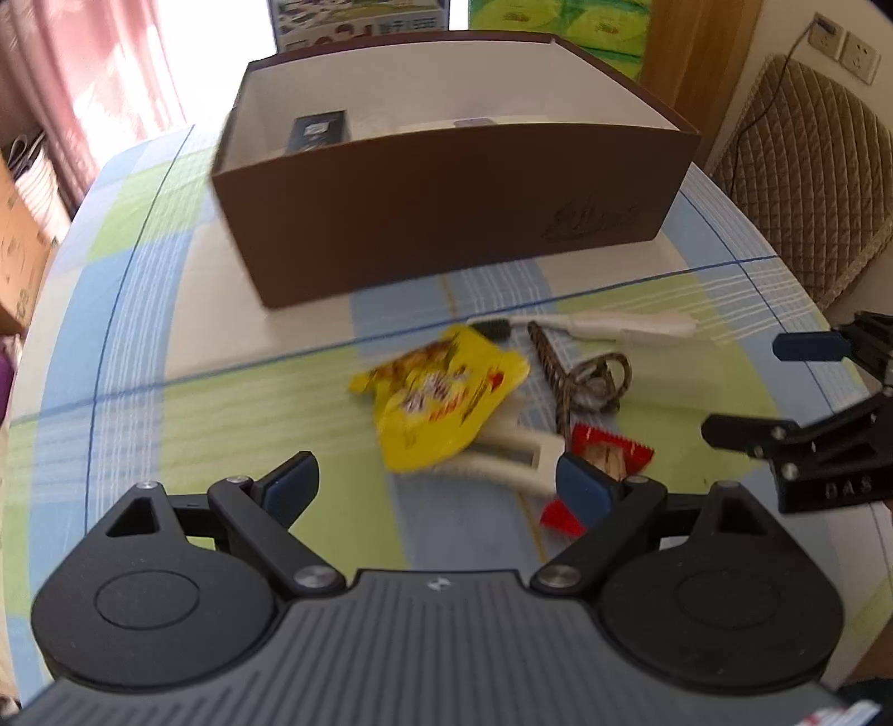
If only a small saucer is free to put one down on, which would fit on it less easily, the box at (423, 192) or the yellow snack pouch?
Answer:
The box
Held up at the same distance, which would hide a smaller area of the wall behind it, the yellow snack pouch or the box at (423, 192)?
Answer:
The yellow snack pouch
